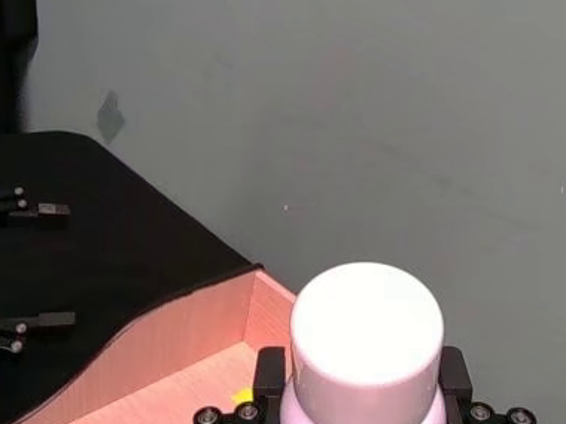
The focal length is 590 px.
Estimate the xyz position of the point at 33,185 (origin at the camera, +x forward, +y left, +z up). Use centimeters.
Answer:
(69.5, 28.4, 3.2)

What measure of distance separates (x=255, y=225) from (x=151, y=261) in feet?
0.36

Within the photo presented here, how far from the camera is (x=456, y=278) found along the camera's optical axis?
452mm

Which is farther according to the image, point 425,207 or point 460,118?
point 425,207

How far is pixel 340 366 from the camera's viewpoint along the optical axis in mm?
121

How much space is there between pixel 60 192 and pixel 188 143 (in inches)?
6.11

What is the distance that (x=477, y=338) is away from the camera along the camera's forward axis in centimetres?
44.8

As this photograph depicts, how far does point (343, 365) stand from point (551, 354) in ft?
1.13

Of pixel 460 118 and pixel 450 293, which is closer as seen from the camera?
pixel 460 118

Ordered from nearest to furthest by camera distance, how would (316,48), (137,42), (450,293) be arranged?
1. (450,293)
2. (316,48)
3. (137,42)

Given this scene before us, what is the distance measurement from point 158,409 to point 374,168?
25.9 cm

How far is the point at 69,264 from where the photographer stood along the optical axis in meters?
0.57

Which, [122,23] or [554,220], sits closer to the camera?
[554,220]

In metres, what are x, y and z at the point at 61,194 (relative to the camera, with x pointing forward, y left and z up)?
(0.684, 0.248, 0.021)

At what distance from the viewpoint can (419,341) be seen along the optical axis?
0.411ft

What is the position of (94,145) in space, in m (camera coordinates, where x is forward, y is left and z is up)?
(0.815, 0.254, 0.092)

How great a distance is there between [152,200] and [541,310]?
1.509 feet

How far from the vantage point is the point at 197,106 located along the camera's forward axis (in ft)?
2.14

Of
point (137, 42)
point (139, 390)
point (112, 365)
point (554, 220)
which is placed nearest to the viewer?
point (112, 365)

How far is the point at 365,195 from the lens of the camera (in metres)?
0.50

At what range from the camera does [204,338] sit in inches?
14.09

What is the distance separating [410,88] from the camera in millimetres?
445

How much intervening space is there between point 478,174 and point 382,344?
323 mm
